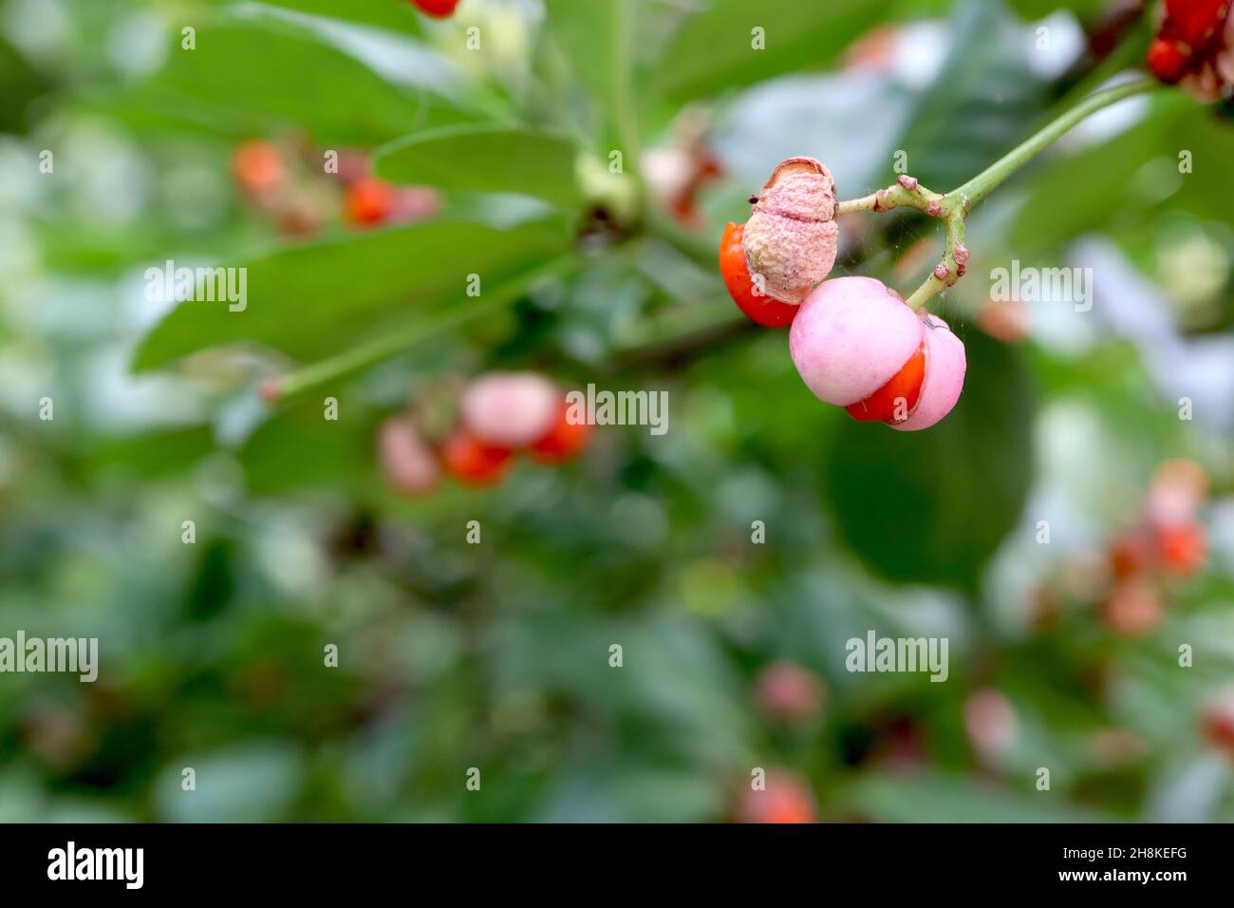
Please tell me the depth of the beige dried capsule seen at (793, 230) as seen from the camera. I need it in cm.
9.0 centimetres
Along the viewing direction, how far away is the fluted pink capsule seen at (876, 354), in cm?
8.9 centimetres
Straight-line distance, the green stem seen at (410, 335) to the fruit stalk seen at (979, 188), in cm?
5.3 centimetres
Of the fruit stalk seen at (979, 188) and the background leaf seen at (352, 288), which is a longer way from the camera?
the background leaf
camera to the green stem seen at (410, 335) distance pls
I need it in cm.
12.7 centimetres
depth of the spot at (819, 325)
I need it in cm.
9.0 centimetres
